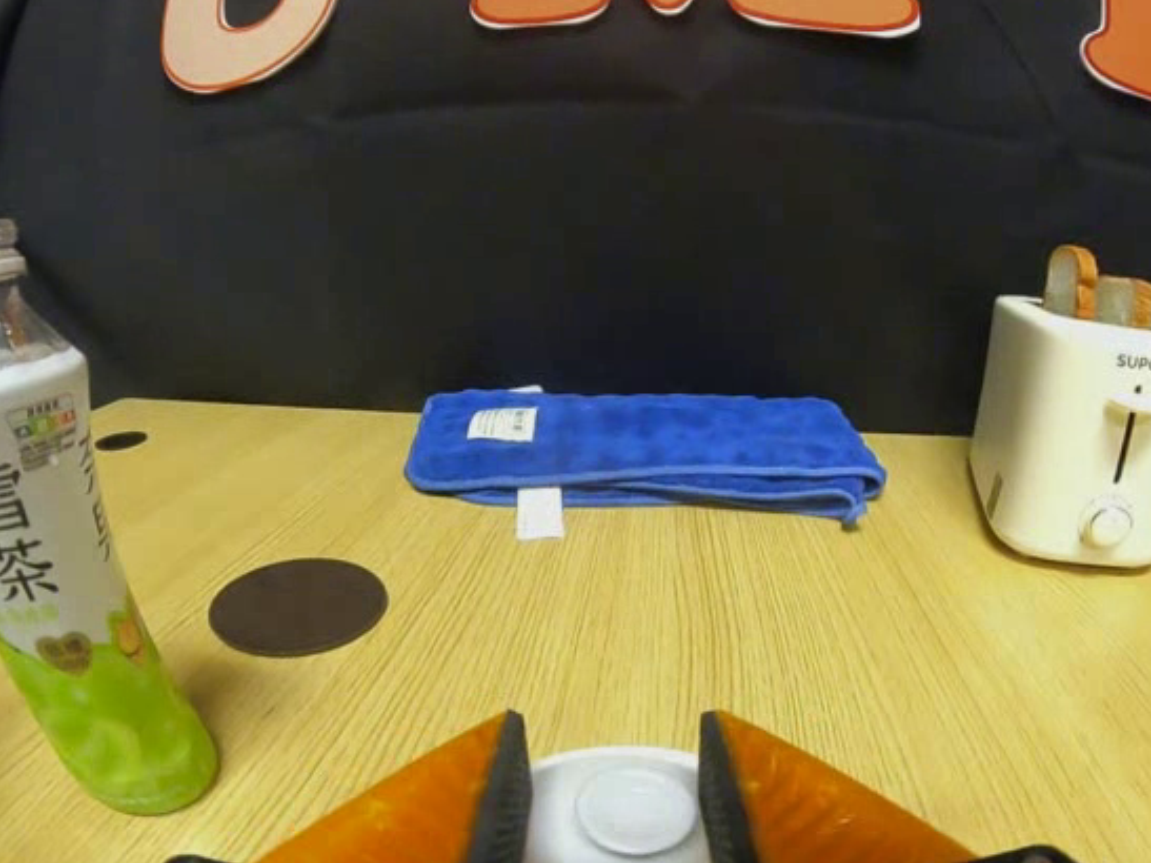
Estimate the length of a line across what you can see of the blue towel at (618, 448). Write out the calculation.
True size ≈ 39.6 cm
Edge pixels: (413, 436), (879, 464)
Size in pixels = sqrt((879 - 413)^2 + (464 - 436)^2) = 467 px
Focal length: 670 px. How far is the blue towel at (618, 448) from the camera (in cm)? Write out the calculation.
Depth = focal length * true size / size in pixels = 670 * 39.6 / 467 = 56.8 cm
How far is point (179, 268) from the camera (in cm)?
65.7
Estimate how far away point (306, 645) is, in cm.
29.6
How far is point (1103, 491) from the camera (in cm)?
33.2
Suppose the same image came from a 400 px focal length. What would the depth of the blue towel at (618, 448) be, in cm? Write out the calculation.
Depth = focal length * true size / size in pixels = 400 * 39.6 / 467 = 33.9 cm
